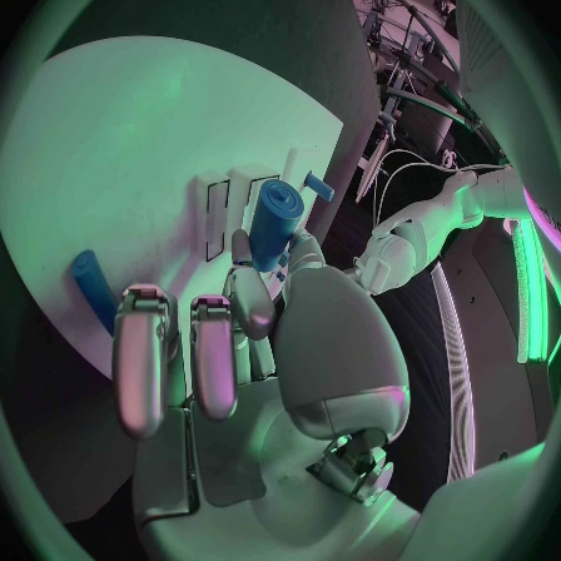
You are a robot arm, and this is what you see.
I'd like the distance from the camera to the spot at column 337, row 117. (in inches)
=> 8.3 in from the camera.
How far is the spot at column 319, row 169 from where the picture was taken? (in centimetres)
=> About 25.4 cm.
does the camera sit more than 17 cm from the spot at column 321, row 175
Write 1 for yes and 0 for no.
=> 1
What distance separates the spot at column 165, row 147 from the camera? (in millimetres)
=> About 65 mm.
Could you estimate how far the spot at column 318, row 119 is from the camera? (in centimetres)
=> The camera is 17.0 cm from the spot at column 318, row 119.
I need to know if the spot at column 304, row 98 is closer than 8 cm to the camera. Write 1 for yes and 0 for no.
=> 0
